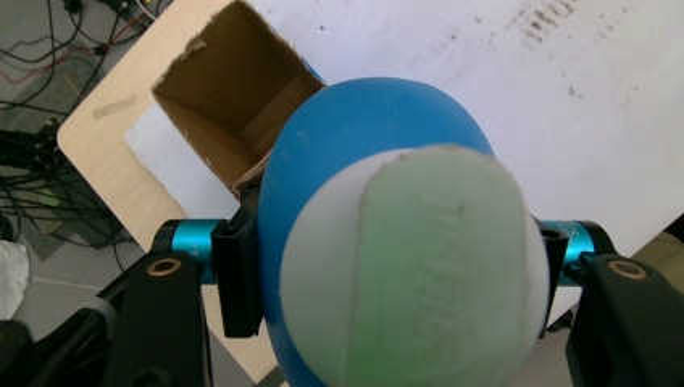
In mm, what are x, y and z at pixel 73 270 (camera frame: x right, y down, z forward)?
(-974, 279, 1258)

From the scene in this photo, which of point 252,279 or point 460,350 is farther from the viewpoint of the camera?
point 252,279

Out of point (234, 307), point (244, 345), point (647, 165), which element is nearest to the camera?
point (234, 307)

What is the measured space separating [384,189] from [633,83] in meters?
0.429

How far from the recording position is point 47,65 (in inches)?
47.93

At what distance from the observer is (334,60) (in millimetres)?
402

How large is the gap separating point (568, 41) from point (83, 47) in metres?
1.448

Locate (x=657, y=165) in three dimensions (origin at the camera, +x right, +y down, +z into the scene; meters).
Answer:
(0.320, -0.028, 0.353)

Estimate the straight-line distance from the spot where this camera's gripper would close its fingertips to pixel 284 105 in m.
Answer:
0.324

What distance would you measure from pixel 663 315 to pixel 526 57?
1.245 ft

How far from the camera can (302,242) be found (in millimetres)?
68

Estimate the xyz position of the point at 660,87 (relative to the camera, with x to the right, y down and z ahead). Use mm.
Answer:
(324, -107, 353)

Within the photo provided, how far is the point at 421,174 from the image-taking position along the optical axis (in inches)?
2.48

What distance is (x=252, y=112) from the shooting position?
0.396m

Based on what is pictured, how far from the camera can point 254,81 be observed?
1.153 feet

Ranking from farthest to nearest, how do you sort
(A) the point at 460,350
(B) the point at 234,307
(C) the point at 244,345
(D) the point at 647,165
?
(C) the point at 244,345, (D) the point at 647,165, (B) the point at 234,307, (A) the point at 460,350

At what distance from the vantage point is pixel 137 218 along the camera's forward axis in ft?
1.501

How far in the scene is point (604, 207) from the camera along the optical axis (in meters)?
0.359

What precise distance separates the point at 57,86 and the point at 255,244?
1.535 m

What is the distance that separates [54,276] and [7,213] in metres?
0.297

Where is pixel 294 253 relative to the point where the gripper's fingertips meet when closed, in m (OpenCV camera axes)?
(-0.019, 0.004, -0.045)

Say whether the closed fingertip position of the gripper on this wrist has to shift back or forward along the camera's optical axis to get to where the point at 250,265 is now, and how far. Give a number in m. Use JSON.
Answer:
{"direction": "back", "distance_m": 0.026}

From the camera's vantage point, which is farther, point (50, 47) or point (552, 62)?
point (50, 47)

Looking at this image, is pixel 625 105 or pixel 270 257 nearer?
pixel 270 257

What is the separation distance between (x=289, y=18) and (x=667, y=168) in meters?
0.435

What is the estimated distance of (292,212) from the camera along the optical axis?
82 millimetres

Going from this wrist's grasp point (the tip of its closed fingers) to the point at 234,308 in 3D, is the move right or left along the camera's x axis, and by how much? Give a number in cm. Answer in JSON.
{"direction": "left", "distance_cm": 3.6}
